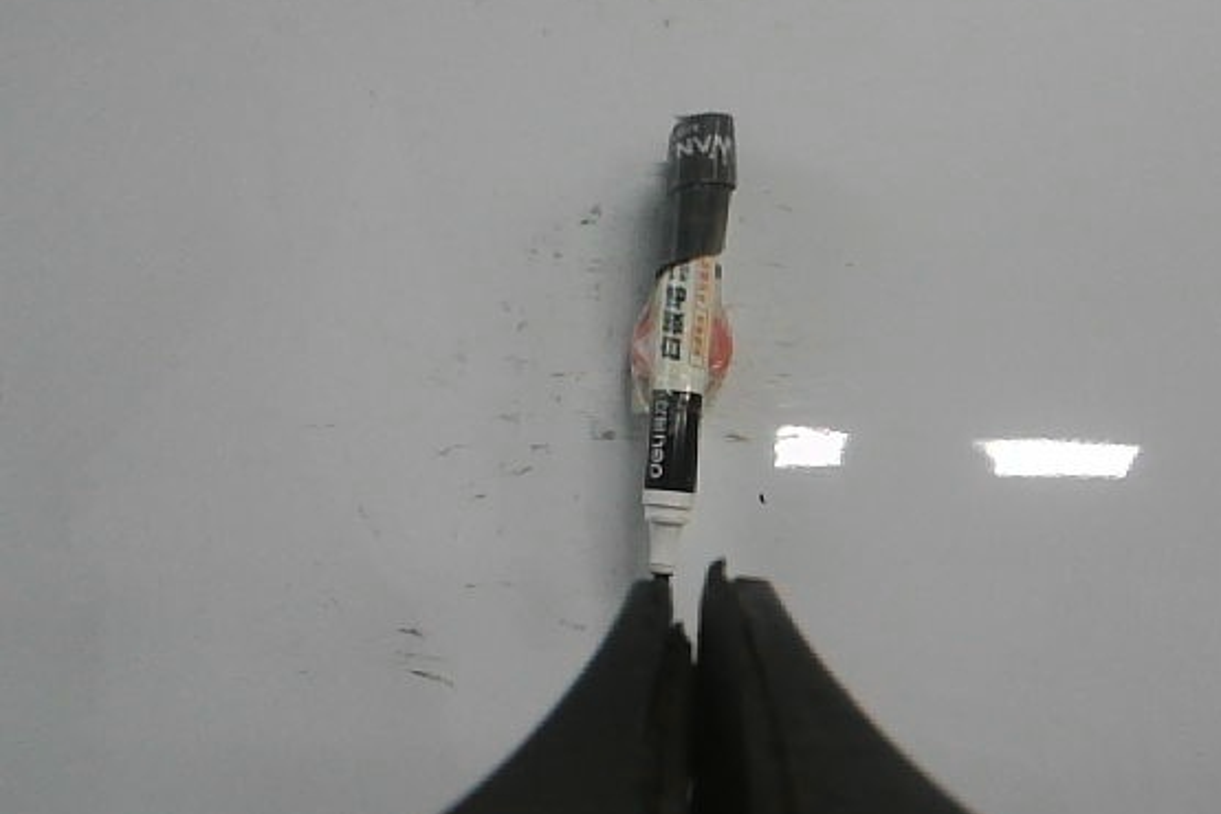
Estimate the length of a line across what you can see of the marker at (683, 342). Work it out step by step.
Actual size ≈ 12.6 cm
Endpoints: (649, 547), (721, 116)
Apparent size = √((721 − 649)² + (547 − 116)²) = 437 px
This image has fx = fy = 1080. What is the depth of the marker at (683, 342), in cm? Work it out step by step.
Depth = focal length × actual size / apparent size = 1080 × 12.6 / 437 = 31.1 cm
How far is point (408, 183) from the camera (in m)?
0.333
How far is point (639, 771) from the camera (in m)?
0.076
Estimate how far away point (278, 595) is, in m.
0.324
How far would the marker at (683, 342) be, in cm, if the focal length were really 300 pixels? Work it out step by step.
Depth = focal length × actual size / apparent size = 300 × 12.6 / 437 = 8.6 cm
